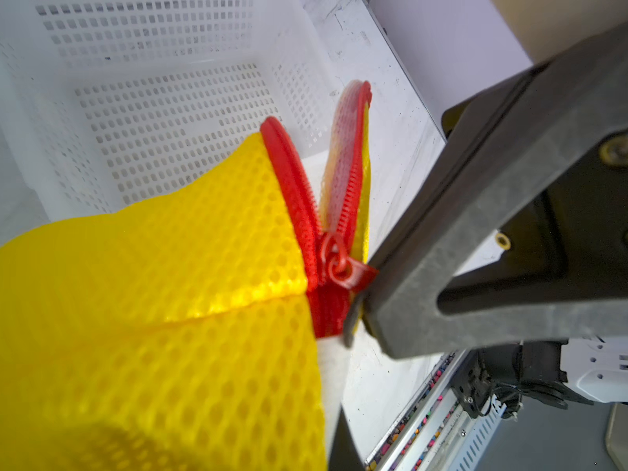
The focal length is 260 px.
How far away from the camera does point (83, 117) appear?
0.33m

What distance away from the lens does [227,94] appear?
0.41 m

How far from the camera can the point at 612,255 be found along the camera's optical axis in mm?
66

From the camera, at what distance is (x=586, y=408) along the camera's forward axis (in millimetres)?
591

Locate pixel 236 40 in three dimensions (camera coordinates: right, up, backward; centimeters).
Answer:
(-12.2, 28.6, -41.1)

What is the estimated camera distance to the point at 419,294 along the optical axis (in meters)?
0.06

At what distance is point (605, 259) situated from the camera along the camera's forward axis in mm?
68

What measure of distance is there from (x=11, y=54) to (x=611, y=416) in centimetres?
116.4

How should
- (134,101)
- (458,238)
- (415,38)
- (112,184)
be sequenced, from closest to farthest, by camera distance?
(458,238), (112,184), (134,101), (415,38)

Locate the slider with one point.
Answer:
[330, 250]

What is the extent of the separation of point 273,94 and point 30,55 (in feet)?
0.95

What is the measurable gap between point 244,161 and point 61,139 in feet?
1.05

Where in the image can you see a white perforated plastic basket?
[169, 123]

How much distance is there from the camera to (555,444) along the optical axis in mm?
531

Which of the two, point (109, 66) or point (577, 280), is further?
point (109, 66)

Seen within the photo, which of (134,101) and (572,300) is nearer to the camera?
(572,300)

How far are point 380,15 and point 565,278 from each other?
2.642 ft

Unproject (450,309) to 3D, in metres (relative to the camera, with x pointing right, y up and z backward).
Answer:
(0.033, -0.017, -0.064)

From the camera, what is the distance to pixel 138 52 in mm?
348
